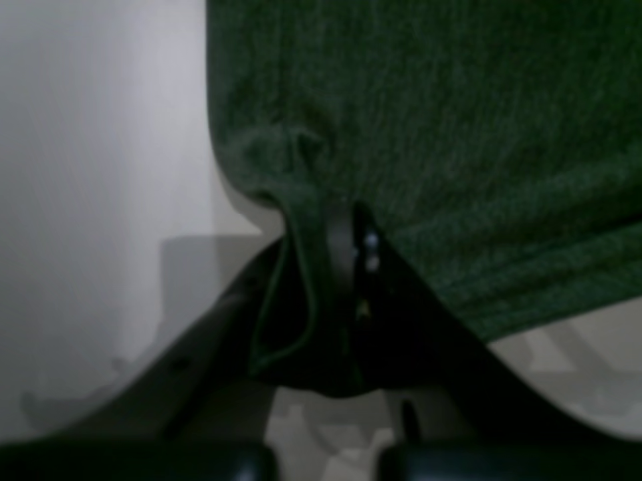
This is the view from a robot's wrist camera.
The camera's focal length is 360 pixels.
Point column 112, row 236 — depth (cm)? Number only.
12.5
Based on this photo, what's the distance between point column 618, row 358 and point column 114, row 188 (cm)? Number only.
18.1
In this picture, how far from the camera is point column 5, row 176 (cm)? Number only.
12.3
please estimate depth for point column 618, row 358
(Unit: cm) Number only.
12.2
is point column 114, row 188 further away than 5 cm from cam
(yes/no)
yes
